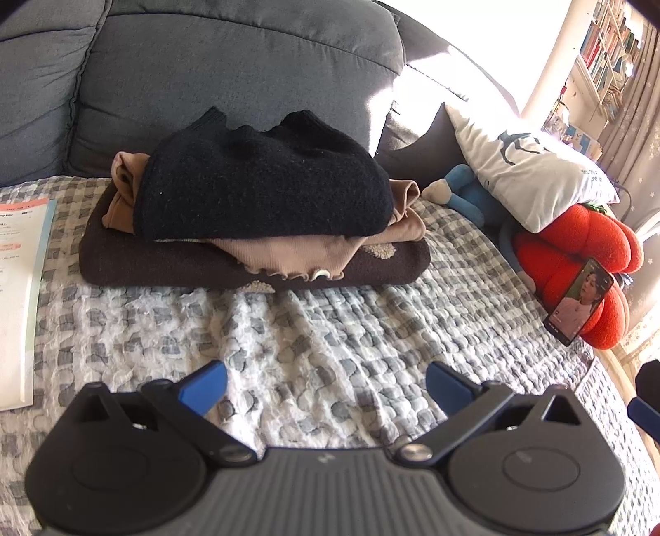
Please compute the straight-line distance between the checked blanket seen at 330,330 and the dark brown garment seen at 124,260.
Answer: 20.5cm.
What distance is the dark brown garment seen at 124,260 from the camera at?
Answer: 23.0cm.
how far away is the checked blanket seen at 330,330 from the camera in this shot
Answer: 29.8cm.
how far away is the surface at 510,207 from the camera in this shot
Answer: 50.2cm.
